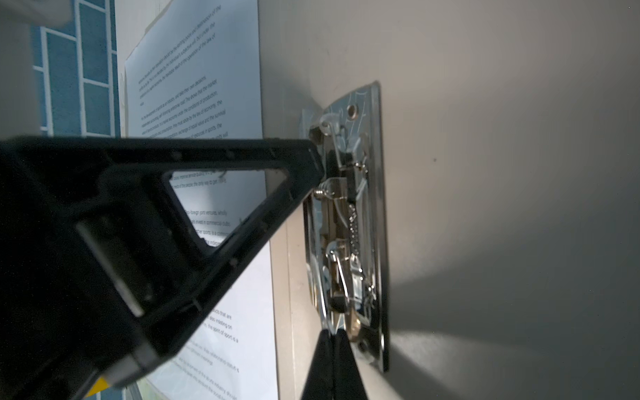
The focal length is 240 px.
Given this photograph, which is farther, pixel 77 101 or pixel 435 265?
pixel 77 101

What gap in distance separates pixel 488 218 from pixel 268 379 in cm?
13.8

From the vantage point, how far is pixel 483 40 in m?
0.059

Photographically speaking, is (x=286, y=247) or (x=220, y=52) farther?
(x=220, y=52)

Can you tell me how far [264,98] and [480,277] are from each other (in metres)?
0.118

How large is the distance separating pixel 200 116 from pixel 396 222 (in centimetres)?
15.7

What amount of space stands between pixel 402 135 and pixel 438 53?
0.023 m

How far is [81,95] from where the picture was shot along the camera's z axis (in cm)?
46.9

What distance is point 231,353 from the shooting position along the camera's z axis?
159mm

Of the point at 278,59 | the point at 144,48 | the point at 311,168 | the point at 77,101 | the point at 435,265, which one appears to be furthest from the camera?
the point at 77,101

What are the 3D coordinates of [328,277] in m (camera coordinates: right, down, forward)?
(0.004, 0.030, 0.097)

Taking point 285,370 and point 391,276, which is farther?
point 285,370

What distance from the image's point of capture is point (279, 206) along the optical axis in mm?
89

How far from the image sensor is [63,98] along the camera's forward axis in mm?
452

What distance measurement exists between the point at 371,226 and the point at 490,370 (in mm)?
50

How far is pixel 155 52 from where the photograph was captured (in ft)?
0.745

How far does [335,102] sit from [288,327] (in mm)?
102

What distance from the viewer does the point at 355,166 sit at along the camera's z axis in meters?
0.087

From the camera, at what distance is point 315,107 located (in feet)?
0.330

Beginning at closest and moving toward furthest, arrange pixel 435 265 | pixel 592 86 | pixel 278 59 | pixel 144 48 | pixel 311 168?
pixel 592 86 < pixel 435 265 < pixel 311 168 < pixel 278 59 < pixel 144 48

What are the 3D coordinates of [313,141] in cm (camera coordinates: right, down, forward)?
(-0.2, -2.3, 10.0)

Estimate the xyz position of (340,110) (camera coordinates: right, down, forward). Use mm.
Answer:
(8, -32, 91)

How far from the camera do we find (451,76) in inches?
2.55
